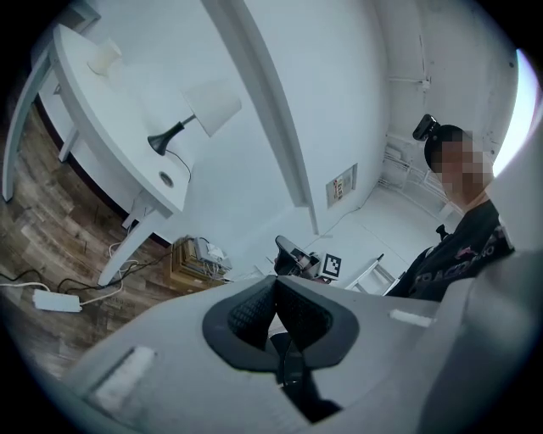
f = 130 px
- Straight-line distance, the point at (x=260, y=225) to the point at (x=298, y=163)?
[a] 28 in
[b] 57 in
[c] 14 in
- [a] 28 in
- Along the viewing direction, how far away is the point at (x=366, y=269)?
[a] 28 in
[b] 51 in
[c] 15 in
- [b] 51 in
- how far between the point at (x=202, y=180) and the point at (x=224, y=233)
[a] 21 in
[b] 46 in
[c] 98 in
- [a] 21 in
